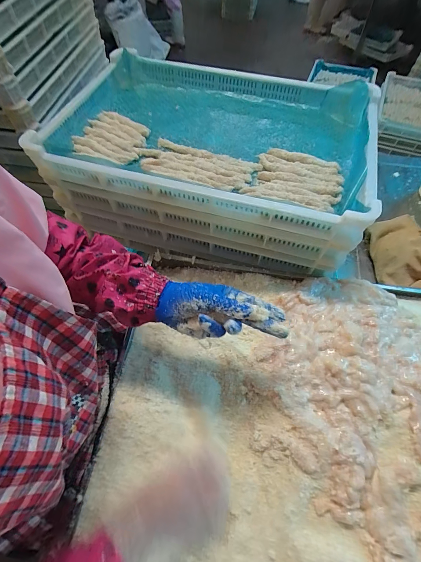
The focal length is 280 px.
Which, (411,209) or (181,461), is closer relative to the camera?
(181,461)

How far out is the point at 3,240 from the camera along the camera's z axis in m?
0.22

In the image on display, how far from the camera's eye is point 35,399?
0.21 meters

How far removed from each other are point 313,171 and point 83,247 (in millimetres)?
402

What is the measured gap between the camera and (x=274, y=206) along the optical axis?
1.381 ft

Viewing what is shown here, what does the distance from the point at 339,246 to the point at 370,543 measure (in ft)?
1.24

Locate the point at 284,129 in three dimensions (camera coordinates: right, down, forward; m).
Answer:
(0.154, -0.318, 0.590)

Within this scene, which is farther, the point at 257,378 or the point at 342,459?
the point at 257,378

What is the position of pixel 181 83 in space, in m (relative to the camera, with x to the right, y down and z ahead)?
(-0.071, -0.482, 0.687)

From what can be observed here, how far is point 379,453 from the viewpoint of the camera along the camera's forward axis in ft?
1.19

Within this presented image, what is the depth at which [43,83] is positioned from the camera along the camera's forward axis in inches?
32.03

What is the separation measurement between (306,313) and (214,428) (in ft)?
0.74

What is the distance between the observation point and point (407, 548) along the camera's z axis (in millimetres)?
309

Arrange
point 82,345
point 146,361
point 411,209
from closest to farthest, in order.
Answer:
point 82,345 → point 146,361 → point 411,209

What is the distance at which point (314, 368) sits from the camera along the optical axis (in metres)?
0.41

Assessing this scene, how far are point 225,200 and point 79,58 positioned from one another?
96.0 centimetres

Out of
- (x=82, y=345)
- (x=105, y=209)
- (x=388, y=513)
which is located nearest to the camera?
(x=82, y=345)

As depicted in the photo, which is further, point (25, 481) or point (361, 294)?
point (361, 294)

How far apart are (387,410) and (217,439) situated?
0.23 m

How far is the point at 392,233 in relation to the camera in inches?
24.94

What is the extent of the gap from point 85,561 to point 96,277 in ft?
0.98

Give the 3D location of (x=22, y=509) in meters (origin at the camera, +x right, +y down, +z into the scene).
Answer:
(-0.137, 0.166, 0.204)

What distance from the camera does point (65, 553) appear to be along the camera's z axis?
0.971ft
